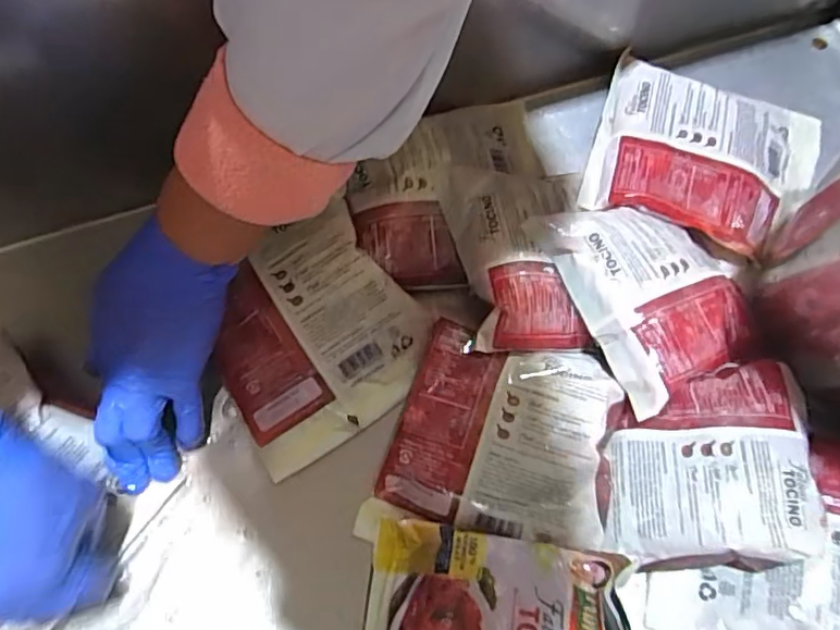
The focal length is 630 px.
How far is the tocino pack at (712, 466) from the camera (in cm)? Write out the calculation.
Edges: (601, 488), (818, 489)
True size ≈ 12.8 cm
Size in pixels = sqrt((818 - 601)^2 + (489 - 488)^2) = 217 px
Distance = focal length * true size / size in pixels = 630 * 12.8 / 217 = 37.2 cm
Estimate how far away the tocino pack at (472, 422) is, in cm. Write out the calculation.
Edges: (355, 528), (604, 528)
True size ≈ 15.8 cm
Size in pixels = 604 - 355 = 249 px
Distance = focal length * true size / size in pixels = 630 * 15.8 / 249 = 40.0 cm
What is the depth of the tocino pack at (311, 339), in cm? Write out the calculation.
Edges: (251, 439), (431, 317)
True size ≈ 14.6 cm
Size in pixels = sqrt((431 - 251)^2 + (439 - 317)^2) = 217 px
Distance = focal length * true size / size in pixels = 630 * 14.6 / 217 = 42.4 cm
